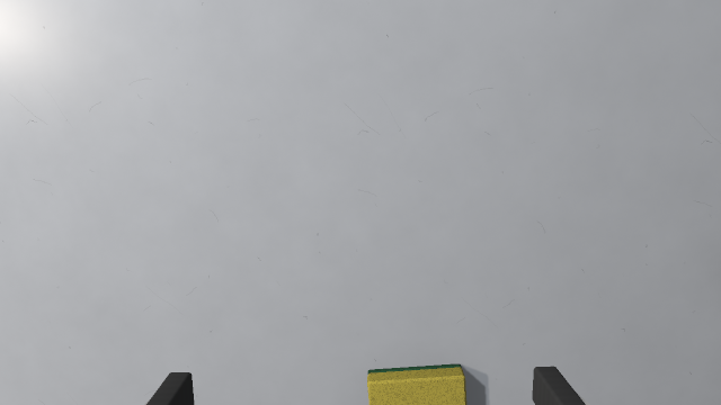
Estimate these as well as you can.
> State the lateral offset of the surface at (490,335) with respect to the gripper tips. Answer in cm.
Right 13.0 cm.
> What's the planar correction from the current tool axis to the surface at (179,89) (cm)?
Left 16.8 cm / up 10.8 cm.
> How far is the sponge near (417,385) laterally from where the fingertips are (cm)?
Right 5.5 cm.
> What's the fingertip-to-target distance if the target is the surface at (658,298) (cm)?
Approx. 42.9 cm.
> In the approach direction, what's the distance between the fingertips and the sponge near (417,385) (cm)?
Approx. 28.3 cm.
